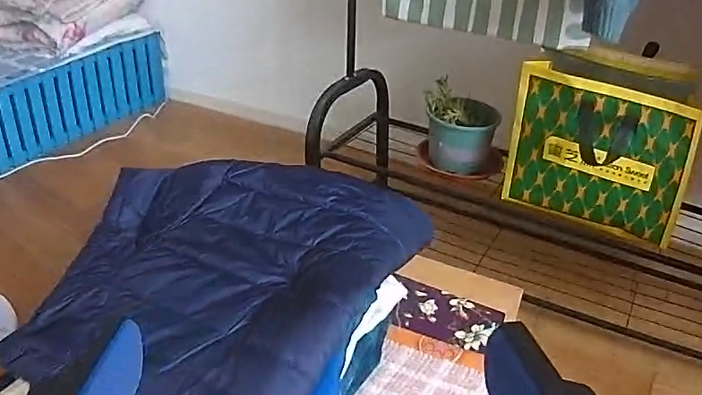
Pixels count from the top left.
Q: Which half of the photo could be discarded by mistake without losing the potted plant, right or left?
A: left
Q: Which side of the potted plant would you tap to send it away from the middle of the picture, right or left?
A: left
